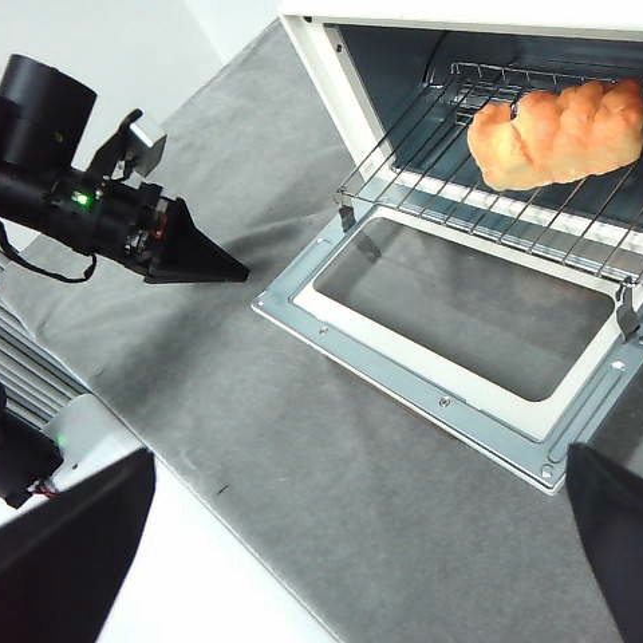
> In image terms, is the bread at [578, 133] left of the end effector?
No
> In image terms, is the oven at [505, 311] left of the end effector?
No
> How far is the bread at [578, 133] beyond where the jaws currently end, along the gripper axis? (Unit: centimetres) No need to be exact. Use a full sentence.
The axial distance from the jaws to the bread at [578, 133] is 27cm.
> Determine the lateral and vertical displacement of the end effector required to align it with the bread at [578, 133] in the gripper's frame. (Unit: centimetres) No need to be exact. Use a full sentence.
The sideways and vertical offset from the gripper's axis to the bread at [578, 133] is 13cm to the right and 4cm up.
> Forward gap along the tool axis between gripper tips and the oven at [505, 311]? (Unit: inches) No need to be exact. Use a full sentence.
Measured along the approach axis, the fingertips are short of the oven at [505, 311] by 13in.
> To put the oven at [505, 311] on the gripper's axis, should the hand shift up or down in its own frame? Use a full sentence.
For pointing at the oven at [505, 311], the required vertical shift in gripper coordinates is down.
